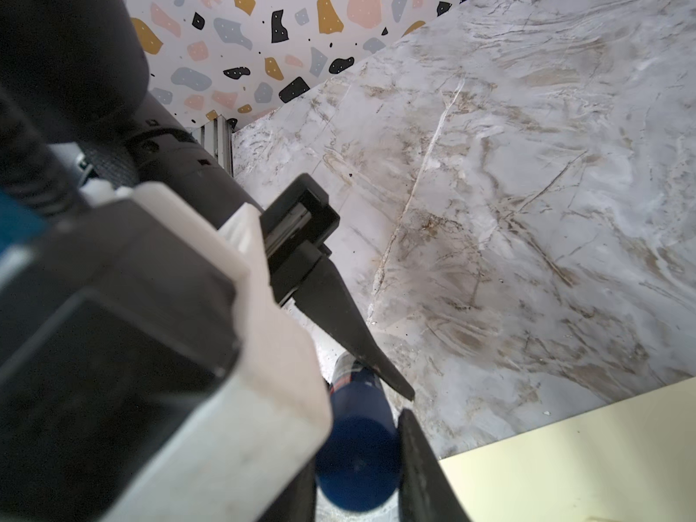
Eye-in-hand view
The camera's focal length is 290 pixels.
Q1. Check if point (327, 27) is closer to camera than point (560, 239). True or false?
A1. False

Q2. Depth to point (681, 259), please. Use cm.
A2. Approximately 22.3 cm

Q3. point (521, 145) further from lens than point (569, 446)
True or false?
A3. True

